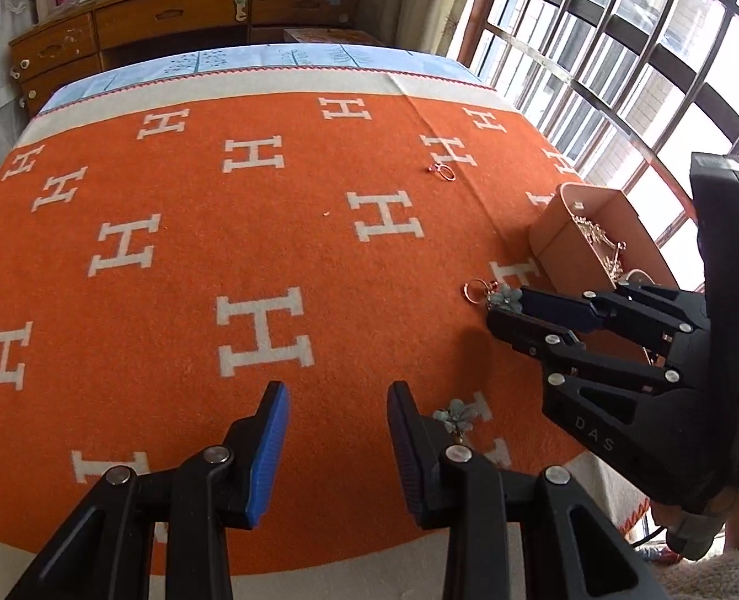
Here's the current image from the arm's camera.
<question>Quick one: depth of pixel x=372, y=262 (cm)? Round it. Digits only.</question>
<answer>20</answer>
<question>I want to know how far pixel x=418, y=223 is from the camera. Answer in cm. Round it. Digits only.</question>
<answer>23</answer>
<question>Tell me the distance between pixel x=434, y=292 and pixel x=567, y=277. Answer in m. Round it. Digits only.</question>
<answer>0.10</answer>
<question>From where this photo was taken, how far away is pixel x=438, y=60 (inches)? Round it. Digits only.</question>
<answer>18</answer>
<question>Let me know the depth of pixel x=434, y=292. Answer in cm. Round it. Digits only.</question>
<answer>20</answer>
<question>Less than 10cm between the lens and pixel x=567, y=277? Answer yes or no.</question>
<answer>no</answer>
